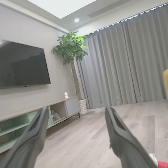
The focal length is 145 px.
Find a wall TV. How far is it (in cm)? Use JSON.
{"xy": [16, 64], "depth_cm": 223.4}
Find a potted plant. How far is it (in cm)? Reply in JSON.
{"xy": [69, 46], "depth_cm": 313.8}
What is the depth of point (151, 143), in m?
1.353
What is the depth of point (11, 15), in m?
2.411
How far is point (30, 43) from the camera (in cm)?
268.6
